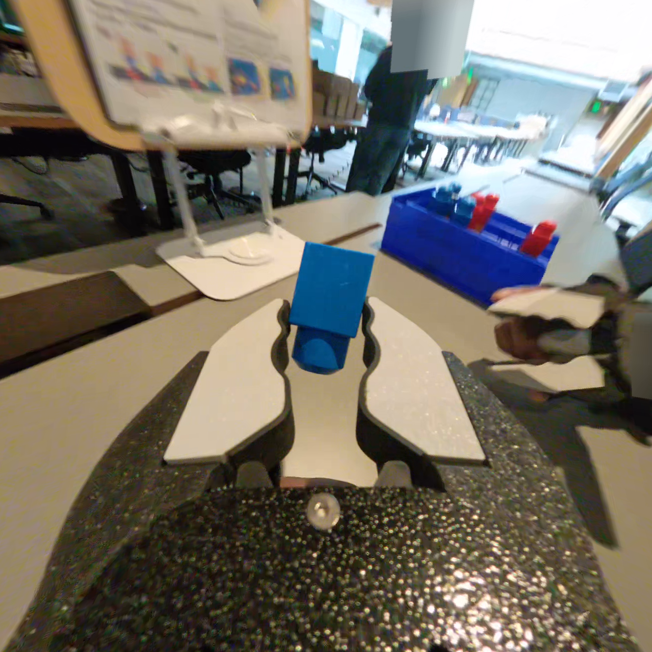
The estimated depth of the blue bin near (x=458, y=257) from the camera is 48 centimetres.
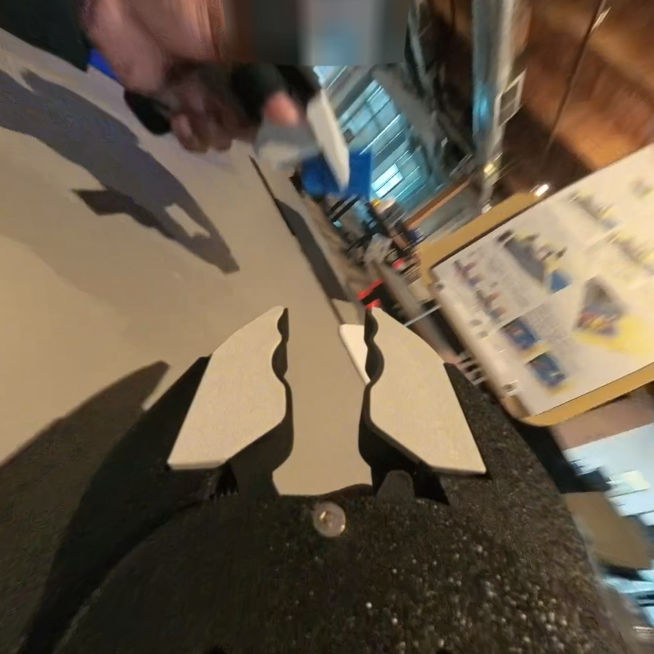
The estimated depth of the spot at pixel (x=564, y=409) from the camera is 41 centimetres.
